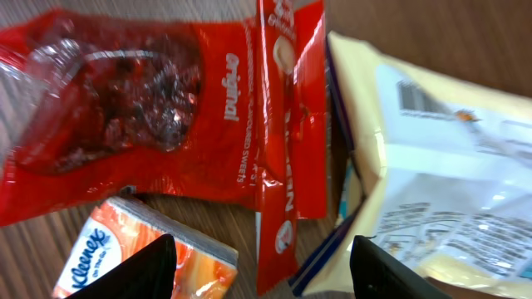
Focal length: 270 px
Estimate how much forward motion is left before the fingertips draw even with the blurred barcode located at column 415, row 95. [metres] 0.053 metres
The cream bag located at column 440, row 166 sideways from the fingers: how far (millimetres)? right by 81 millimetres
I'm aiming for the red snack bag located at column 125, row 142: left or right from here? left
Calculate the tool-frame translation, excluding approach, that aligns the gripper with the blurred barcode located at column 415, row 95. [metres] right by 0.071 metres; up by 0.042 metres
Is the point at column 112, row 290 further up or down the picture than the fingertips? down
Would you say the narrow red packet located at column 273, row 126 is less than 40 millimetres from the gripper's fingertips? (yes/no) no
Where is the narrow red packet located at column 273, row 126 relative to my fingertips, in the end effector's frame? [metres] right by 0.005 metres; up by 0.030 metres; forward by 0.042 metres
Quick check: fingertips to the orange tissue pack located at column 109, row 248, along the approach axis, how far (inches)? 0.8 inches
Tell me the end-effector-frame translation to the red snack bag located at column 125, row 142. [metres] left by 0.061 metres; up by 0.024 metres; forward by 0.037 metres
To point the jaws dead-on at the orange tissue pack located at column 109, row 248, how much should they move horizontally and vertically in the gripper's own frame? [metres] left by 0.071 metres; down by 0.022 metres
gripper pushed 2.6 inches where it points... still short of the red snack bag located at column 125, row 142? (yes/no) no
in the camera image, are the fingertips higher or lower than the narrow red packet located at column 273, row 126 lower
